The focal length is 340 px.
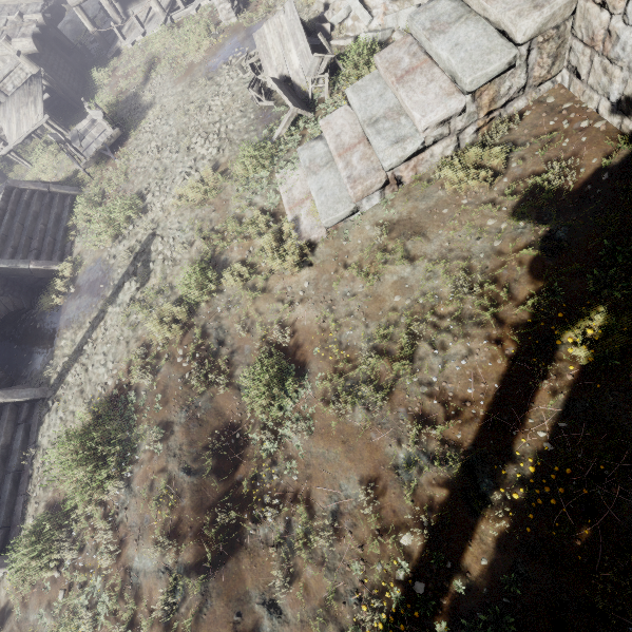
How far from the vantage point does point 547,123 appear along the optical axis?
5256 mm

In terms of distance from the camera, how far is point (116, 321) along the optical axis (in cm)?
869

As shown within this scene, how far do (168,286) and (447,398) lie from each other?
22.4 ft

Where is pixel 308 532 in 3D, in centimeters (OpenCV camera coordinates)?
(-12, 335, 526)

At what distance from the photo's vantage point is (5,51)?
48.1 feet

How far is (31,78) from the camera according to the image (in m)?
15.5

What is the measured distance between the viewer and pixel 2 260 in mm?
10312

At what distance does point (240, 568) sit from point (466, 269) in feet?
19.4

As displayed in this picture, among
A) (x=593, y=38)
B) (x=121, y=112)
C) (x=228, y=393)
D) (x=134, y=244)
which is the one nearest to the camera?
(x=593, y=38)

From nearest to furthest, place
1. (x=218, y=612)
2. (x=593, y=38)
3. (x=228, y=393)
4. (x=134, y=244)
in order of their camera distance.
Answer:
(x=593, y=38) < (x=218, y=612) < (x=228, y=393) < (x=134, y=244)

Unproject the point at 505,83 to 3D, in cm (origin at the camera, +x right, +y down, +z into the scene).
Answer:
(290, -354, 515)

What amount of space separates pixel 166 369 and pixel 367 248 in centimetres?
498

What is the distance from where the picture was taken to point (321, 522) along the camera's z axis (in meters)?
5.21

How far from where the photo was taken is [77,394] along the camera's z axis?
8.28m

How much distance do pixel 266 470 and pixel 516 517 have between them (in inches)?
150

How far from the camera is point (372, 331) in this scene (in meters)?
5.75

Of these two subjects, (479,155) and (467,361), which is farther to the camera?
(479,155)

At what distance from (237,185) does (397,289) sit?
525 centimetres

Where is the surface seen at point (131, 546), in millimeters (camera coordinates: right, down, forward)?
(-3284, 4087, 6009)

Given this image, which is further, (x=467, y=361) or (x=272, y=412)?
(x=272, y=412)

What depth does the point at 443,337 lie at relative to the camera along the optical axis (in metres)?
5.18

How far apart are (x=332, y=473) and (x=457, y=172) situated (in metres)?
5.38

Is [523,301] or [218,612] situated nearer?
[523,301]
